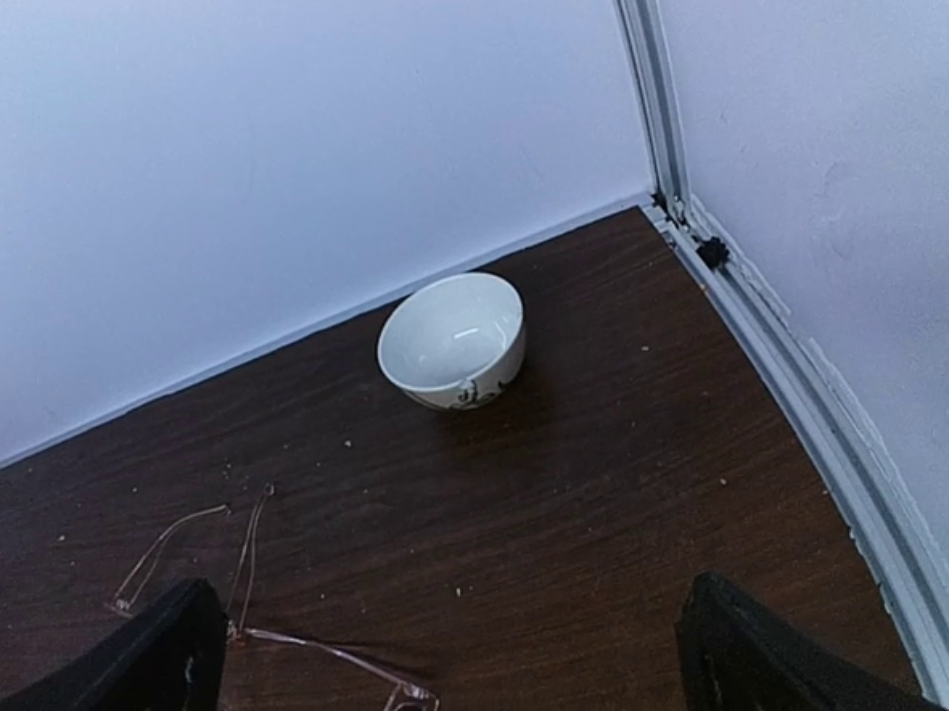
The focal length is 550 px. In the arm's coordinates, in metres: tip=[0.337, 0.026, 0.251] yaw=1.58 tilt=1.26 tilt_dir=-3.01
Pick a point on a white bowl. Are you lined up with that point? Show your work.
White bowl: at (451, 346)
Spot straight below the gripper: below the picture
Offset right in the picture ≈ -0.077 m
Offset up in the picture ≈ 0.290 m
Picture right, in the arm's axes = (cos(yaw), sin(yaw)) = (cos(1.58), sin(1.58)) = (-0.009, 1.000)
Picture up, in the arm's axes = (-sin(yaw), cos(yaw)) = (-1.000, -0.009)
Move = offset right × picture right + offset up × picture up = -0.077 × (-0.009, 1.000) + 0.290 × (-1.000, -0.009) = (-0.289, -0.080) m
Goal = tip + move = (0.337, 0.026) + (-0.289, -0.080) = (0.048, -0.054) m
Length of the move = √((-0.289)² + (-0.080)²) = 0.300 m
Lined up (within 0.02 m)? 0.300 ≥ 0.02, so no
